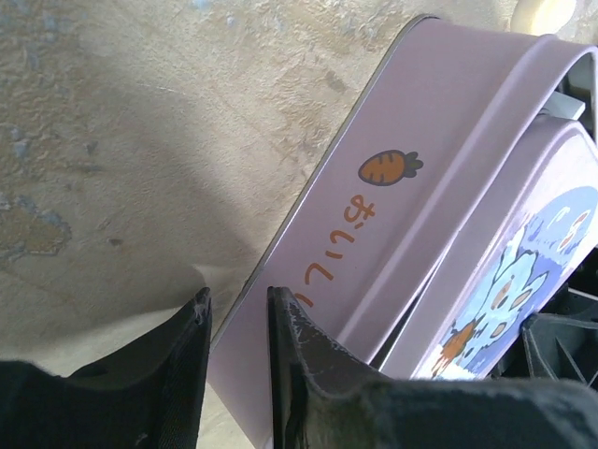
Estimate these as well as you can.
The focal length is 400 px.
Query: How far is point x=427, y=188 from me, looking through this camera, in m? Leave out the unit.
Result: 0.134
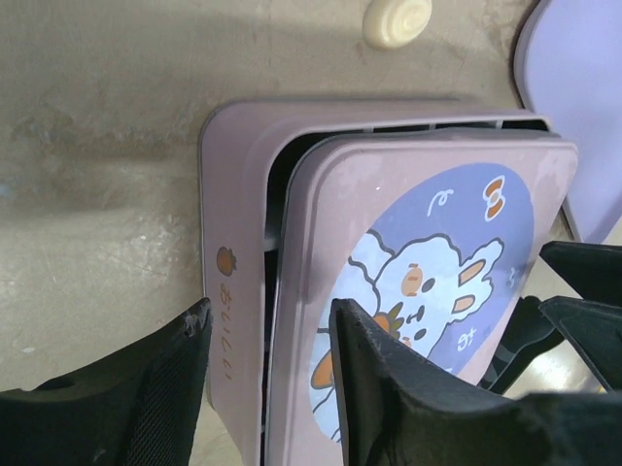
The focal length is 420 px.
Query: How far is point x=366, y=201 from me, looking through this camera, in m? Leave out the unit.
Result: 0.155
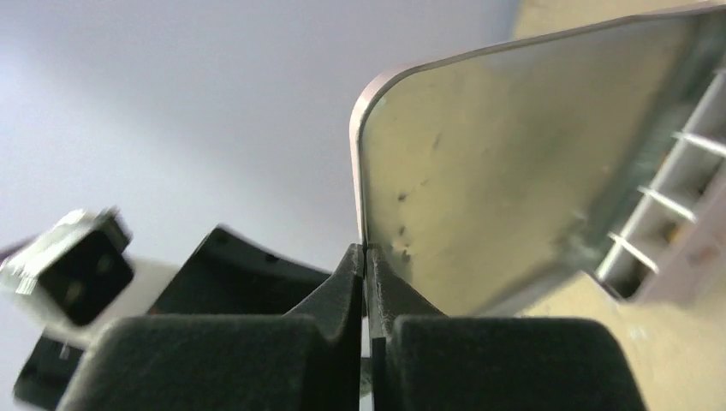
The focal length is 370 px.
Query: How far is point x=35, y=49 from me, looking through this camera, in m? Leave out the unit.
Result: 0.480
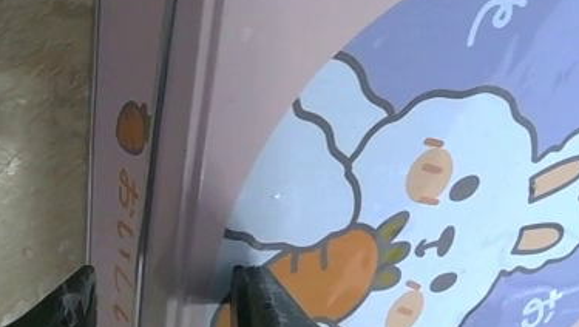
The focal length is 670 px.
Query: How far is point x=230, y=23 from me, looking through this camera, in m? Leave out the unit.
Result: 0.118
